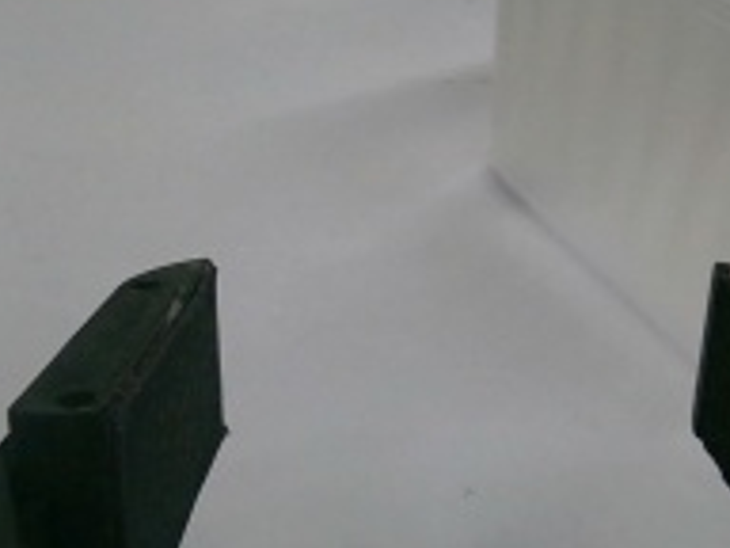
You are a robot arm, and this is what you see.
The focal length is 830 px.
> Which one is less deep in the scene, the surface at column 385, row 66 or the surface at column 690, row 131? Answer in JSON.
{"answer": "surface at column 690, row 131"}
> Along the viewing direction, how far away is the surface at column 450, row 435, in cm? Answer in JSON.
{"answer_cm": 20.0}
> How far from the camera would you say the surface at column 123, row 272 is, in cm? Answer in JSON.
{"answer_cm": 23.7}
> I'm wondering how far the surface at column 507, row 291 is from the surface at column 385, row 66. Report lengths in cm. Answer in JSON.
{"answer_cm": 12.7}
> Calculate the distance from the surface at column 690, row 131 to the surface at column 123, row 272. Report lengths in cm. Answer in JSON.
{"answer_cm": 15.5}
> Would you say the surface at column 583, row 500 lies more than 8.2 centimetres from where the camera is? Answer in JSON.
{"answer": true}
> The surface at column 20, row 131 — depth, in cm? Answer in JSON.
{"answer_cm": 28.3}
